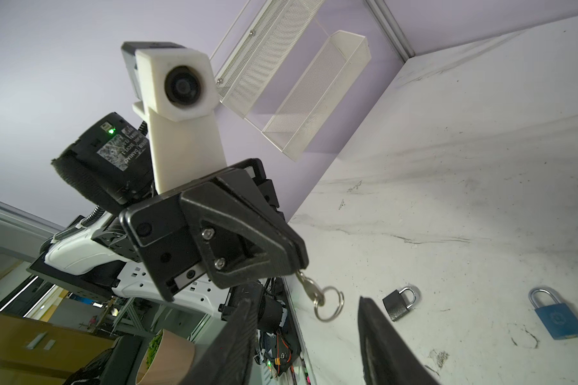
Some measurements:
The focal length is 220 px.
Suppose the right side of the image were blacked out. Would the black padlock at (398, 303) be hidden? Yes
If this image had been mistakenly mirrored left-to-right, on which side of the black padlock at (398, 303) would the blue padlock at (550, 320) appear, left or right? Left
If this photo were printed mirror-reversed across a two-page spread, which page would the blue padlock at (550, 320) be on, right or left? Left
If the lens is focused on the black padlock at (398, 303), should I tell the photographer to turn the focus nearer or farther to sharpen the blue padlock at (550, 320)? Nearer
